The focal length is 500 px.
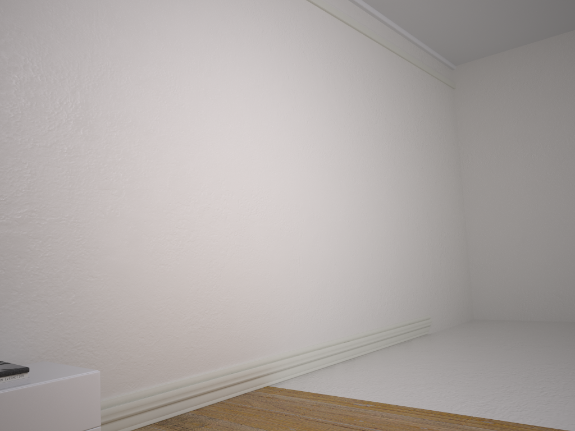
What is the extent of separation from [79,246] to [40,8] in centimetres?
113

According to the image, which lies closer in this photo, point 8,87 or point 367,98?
point 8,87

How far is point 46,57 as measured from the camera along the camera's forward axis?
2.34 meters

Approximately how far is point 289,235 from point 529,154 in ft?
11.8

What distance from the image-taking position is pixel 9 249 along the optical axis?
2.13m

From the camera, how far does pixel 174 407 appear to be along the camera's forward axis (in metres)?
2.67

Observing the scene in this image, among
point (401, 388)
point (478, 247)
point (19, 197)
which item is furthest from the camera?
point (478, 247)

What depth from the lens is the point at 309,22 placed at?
404 centimetres

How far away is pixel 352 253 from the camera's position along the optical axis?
165 inches

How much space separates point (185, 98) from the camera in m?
2.96

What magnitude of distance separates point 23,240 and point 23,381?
74 cm

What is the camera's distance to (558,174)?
5582 mm

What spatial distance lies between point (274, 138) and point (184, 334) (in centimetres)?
150

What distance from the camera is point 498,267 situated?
5.95 m

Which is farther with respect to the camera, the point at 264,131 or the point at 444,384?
the point at 264,131

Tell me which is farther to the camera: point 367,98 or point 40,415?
point 367,98

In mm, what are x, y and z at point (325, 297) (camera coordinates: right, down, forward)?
(139, 628, 3823)

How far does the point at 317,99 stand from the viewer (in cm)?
401

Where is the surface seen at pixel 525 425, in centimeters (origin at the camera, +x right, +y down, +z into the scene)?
(98, 94, 222)

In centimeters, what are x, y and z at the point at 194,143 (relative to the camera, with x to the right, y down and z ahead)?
(-68, -44, 298)

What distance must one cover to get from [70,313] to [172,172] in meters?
0.94

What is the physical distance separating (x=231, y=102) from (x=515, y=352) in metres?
2.89

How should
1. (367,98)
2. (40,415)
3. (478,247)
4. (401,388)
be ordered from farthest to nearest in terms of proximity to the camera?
(478,247), (367,98), (401,388), (40,415)
